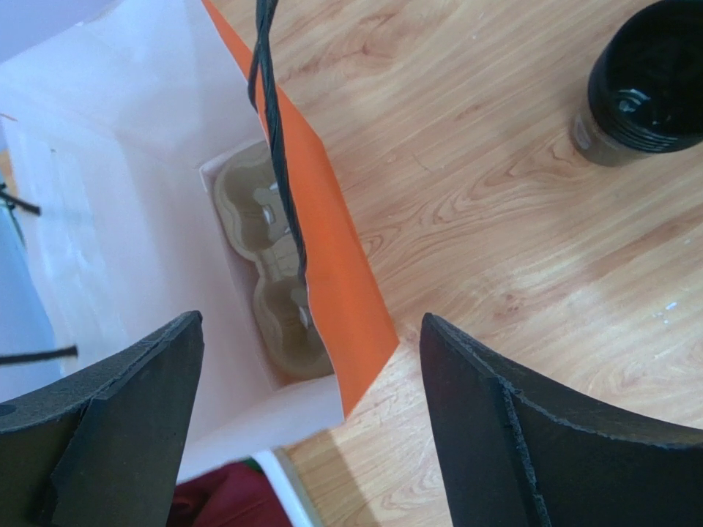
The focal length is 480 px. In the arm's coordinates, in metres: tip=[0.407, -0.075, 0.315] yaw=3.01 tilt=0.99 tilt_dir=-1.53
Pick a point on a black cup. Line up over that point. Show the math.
Black cup: at (682, 70)
Where the gripper would land: (397, 319)
Gap right in the picture: about 0.207 m
Gap up in the picture: about 0.178 m
Picture right, in the arm's axes = (cos(yaw), sin(yaw)) = (cos(3.01), sin(3.01)) = (-0.991, 0.131)
Picture up, in the arm's axes = (-sin(yaw), cos(yaw)) = (-0.131, -0.991)
Move = gap right * picture right + gap up * picture up = 0.207 * (-0.991, 0.131) + 0.178 * (-0.131, -0.991) = (-0.228, -0.149) m
Target = tip + move = (0.407, -0.075) + (-0.228, -0.149) = (0.179, -0.224) m
Length of the move = sqrt((-0.228)^2 + (-0.149)^2) = 0.272 m
Lined up before the move (within 0.02 m)? 0.272 >= 0.02, so no
